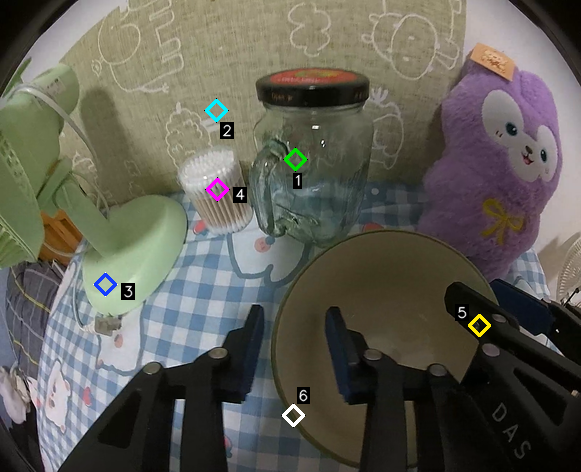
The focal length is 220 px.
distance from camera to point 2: 18.1 centimetres.
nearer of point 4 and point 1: Point 1.
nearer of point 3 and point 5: Point 5.
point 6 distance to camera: 7.3 centimetres.
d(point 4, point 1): 8.1 centimetres.
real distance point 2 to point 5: 26.4 centimetres.
